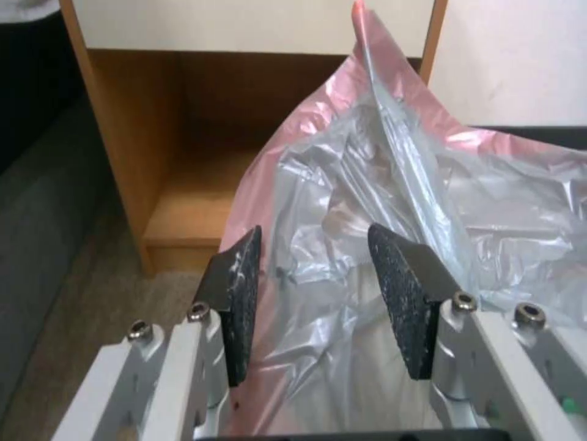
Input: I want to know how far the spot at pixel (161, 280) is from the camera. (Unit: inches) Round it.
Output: The depth at the spot at pixel (161, 280) is 20 inches.
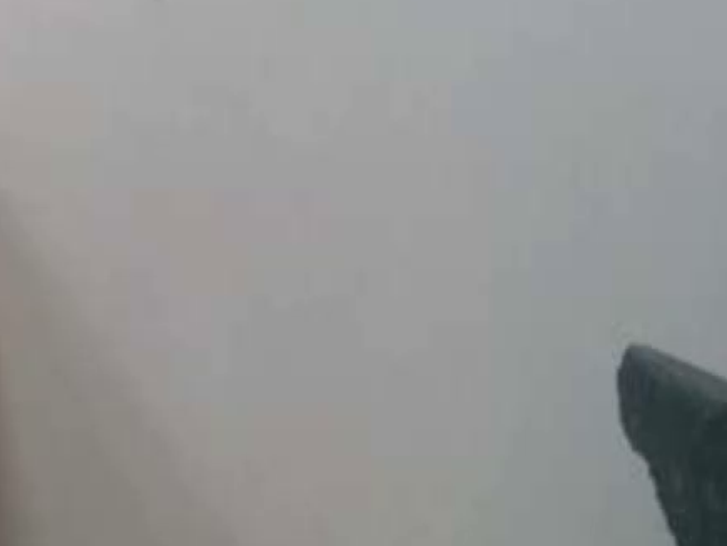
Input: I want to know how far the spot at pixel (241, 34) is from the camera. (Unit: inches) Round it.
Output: The depth at the spot at pixel (241, 34) is 28 inches.
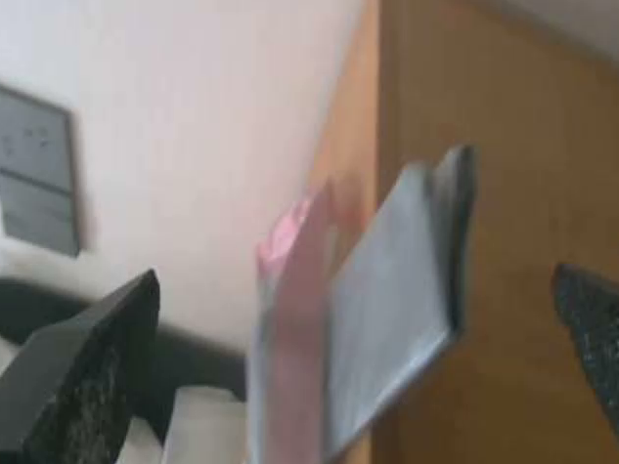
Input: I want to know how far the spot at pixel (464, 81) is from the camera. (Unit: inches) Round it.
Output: The depth at the spot at pixel (464, 81) is 12 inches.
